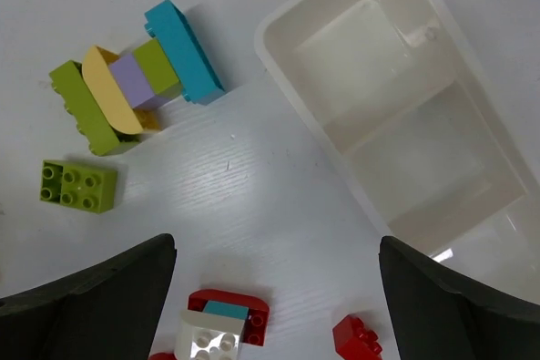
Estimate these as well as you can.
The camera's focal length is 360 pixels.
**Question:** Drag the narrow tray seen at (418,118) horizontally toward the nearest side edge of the frame. Which of its sides is at the front, right or left?
**Answer:** right

**Question:** Is the strip of image to the left of the small red brick seen at (358,344) narrower than the strip to its right?
**Answer:** no

